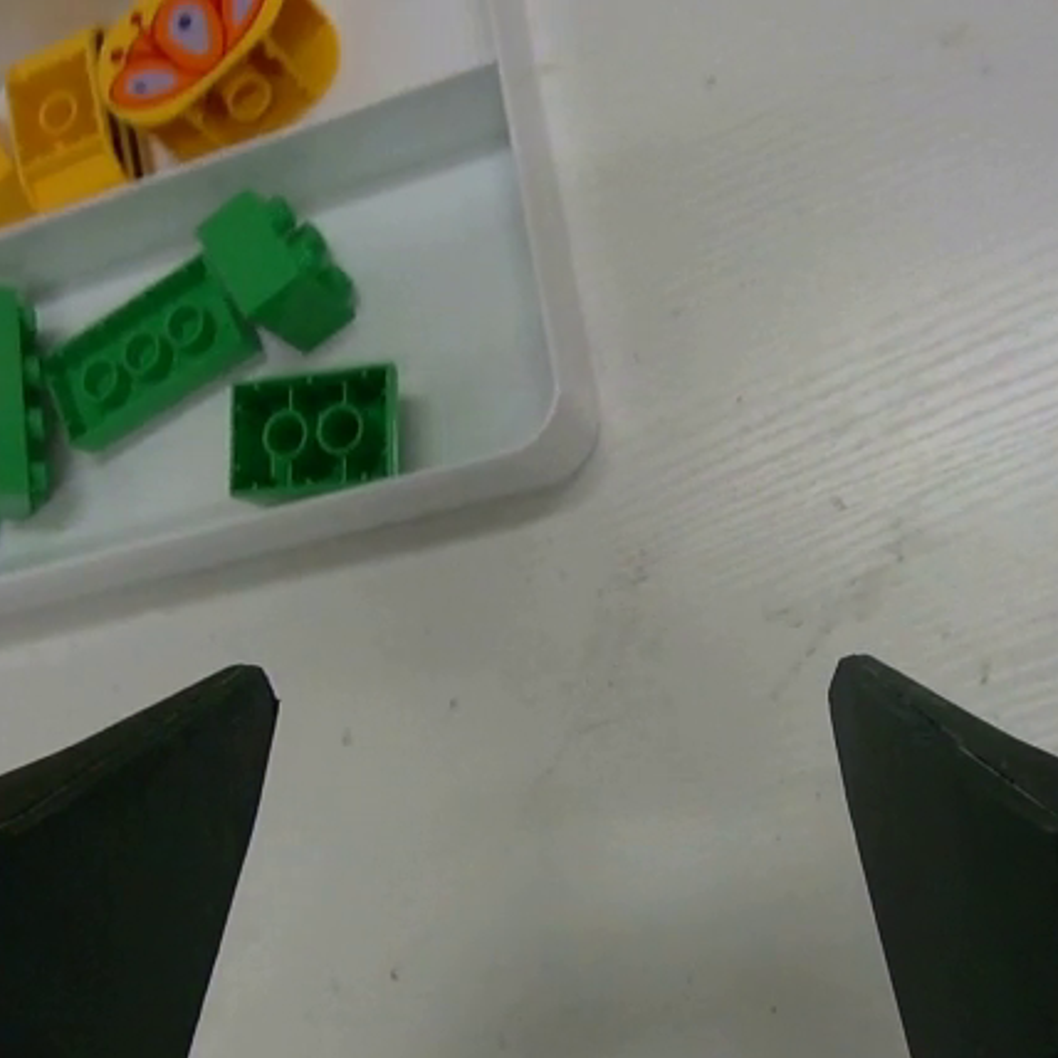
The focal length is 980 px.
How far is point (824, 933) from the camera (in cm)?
23.3
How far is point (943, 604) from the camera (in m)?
0.234
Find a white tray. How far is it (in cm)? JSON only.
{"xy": [421, 171], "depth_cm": 27.9}
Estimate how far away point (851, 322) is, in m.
0.247
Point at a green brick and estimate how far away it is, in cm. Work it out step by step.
Pixel: (312, 436)
Endpoints: (232, 445), (397, 425)
Size in the image = sqrt((397 - 232)**2 + (445 - 425)**2) = 166 px
Real size ~ 4.5 cm
Distance from the camera = focal length * real size / size in the image = 980 * 4.5 / 166 = 26.6 cm
